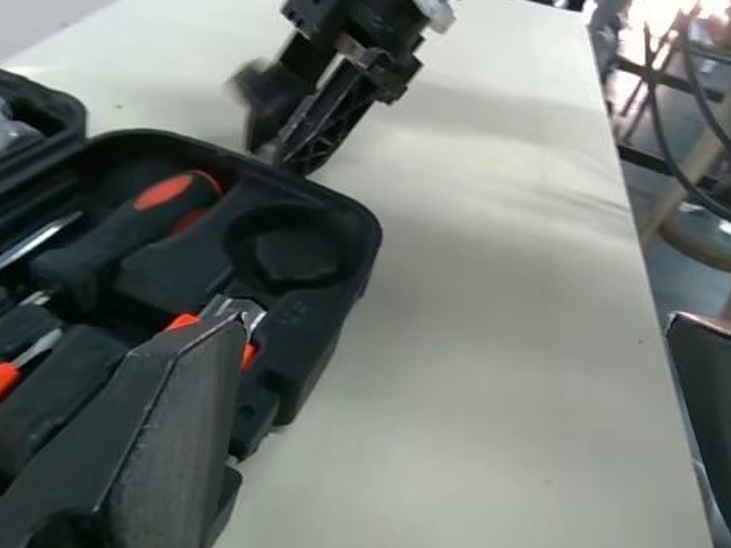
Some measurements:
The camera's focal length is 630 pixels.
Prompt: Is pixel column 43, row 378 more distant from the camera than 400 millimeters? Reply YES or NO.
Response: NO

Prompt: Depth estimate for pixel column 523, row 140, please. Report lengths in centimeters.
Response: 39.6

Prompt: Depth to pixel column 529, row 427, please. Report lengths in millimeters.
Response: 218

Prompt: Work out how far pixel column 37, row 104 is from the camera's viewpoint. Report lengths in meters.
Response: 0.288

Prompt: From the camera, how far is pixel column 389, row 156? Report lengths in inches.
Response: 13.8

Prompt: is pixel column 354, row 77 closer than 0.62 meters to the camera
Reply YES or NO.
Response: YES

